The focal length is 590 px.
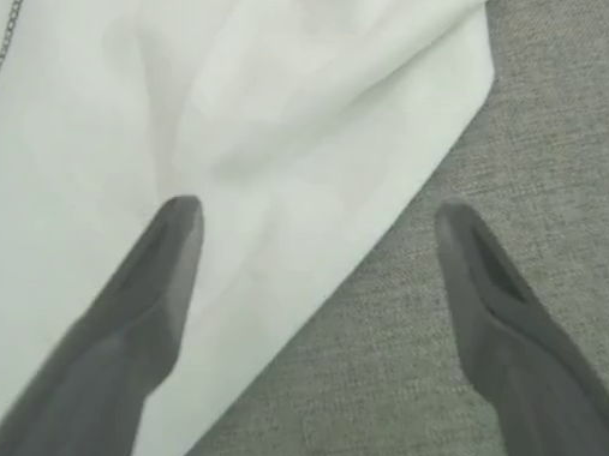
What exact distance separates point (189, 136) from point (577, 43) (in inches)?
3.82

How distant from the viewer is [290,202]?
14.3 cm

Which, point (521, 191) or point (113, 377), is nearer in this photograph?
point (113, 377)

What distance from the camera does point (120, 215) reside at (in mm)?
150

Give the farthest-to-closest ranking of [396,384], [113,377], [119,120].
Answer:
[119,120]
[396,384]
[113,377]

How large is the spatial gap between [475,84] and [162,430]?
0.359ft

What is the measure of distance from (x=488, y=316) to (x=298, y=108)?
0.249ft

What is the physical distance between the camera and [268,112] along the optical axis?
0.470ft

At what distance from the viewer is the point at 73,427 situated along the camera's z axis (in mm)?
69

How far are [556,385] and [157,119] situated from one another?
0.114 meters

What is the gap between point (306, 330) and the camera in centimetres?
13.8

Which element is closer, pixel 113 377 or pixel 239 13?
pixel 113 377

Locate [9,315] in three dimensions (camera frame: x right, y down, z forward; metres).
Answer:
(-0.075, 0.022, 0.152)

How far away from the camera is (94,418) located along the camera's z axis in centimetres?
7.2

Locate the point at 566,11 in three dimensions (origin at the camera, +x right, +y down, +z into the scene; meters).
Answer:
(0.065, -0.054, 0.141)

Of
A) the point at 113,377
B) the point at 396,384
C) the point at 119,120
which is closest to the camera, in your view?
the point at 113,377

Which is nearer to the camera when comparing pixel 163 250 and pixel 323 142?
pixel 163 250

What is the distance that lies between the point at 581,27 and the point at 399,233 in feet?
0.223

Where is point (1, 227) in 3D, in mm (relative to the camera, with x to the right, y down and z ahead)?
(-80, 0, 157)

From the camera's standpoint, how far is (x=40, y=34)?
0.166m

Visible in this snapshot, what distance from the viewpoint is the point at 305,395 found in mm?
136

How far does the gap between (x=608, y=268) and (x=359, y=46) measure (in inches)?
2.97

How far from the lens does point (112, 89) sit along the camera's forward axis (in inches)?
6.18
